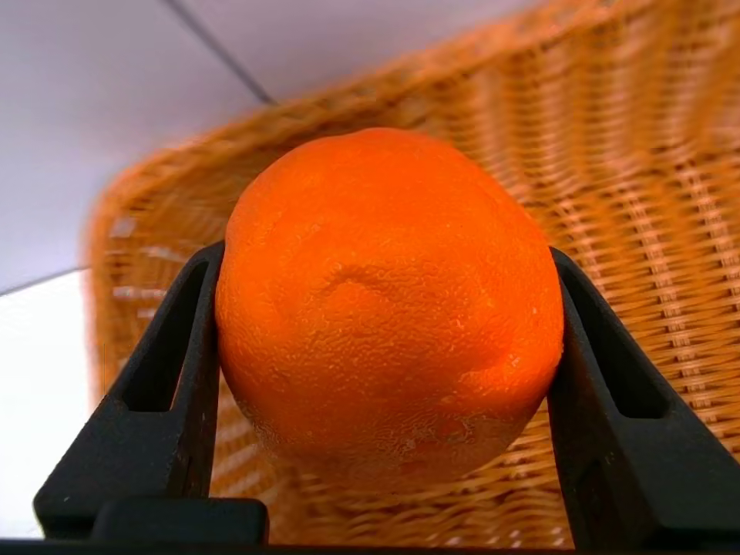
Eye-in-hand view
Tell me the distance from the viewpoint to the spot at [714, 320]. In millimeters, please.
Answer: The depth is 197 mm.
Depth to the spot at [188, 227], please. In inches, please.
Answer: 8.1 in from the camera.
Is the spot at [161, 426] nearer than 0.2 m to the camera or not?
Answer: Yes.
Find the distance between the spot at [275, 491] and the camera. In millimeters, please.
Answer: Somewhere near 219 mm.
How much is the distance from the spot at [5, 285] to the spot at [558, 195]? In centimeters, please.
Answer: Estimated: 31.8 cm.
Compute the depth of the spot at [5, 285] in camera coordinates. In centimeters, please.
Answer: Its depth is about 29.3 cm.
